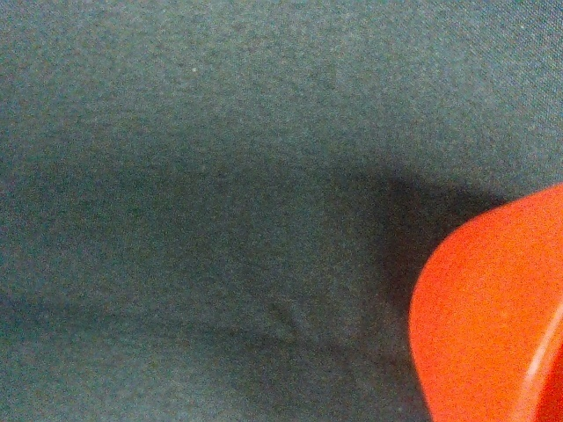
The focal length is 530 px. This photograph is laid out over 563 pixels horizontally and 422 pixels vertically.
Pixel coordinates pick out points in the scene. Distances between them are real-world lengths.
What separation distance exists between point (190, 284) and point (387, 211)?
5.2cm

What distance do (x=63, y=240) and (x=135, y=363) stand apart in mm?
35

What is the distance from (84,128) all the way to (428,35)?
8.8 centimetres

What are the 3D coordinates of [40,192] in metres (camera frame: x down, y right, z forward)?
(-0.005, -0.060, 0.133)

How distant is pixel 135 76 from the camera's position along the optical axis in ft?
0.437

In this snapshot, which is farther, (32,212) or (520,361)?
(32,212)

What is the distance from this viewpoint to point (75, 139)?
5.25 inches

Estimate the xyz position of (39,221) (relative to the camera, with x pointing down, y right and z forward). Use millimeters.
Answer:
(3, -60, 133)

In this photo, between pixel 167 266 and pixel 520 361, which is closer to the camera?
pixel 520 361

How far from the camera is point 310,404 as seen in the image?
5.20 inches

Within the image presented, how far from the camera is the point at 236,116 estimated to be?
133 millimetres

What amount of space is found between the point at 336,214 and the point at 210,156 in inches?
1.36

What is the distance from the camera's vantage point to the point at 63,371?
0.133m

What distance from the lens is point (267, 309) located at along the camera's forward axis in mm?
133

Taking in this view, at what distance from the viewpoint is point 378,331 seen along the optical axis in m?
0.132

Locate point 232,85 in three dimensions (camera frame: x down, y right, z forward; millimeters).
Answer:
(-31, -12, 133)

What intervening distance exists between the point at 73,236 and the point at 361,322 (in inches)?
2.92

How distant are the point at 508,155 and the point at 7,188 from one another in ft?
0.405

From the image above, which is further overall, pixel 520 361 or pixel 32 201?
pixel 32 201

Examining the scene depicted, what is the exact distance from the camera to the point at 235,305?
0.133m

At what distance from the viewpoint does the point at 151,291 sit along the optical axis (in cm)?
13.3
